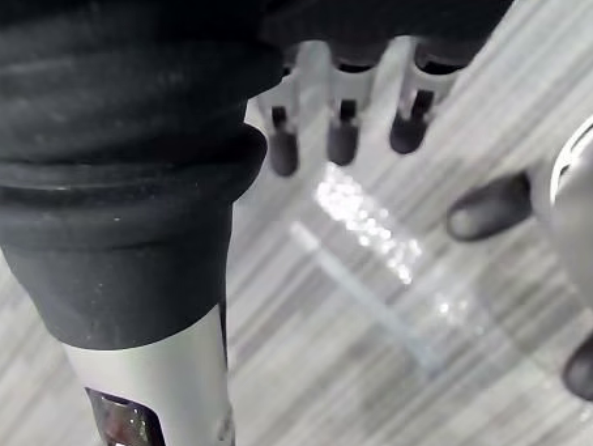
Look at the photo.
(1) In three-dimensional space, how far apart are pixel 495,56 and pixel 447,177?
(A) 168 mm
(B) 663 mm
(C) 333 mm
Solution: (A)
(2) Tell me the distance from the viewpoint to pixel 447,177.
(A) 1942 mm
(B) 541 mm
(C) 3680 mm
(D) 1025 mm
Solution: (B)
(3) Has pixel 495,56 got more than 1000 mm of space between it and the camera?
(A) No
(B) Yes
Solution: (A)
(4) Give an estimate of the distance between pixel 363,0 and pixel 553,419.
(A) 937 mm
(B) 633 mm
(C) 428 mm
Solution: (B)
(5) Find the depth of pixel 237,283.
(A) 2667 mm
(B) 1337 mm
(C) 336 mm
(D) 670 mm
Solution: (D)
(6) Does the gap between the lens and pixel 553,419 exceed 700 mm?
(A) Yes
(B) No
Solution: (B)
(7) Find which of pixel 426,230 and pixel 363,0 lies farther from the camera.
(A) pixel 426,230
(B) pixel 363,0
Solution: (A)
